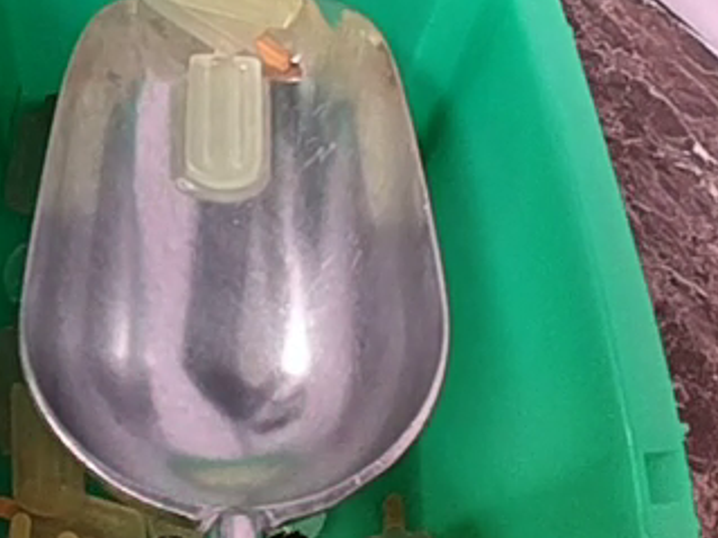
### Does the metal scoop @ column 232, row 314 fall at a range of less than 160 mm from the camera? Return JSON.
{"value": true}

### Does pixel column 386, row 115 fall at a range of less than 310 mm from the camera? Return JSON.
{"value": true}

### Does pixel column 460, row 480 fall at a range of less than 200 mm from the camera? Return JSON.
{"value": true}

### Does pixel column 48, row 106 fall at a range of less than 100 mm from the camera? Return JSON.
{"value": false}

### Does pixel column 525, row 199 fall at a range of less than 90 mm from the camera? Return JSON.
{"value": false}

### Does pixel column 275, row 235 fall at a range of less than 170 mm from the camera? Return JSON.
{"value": true}

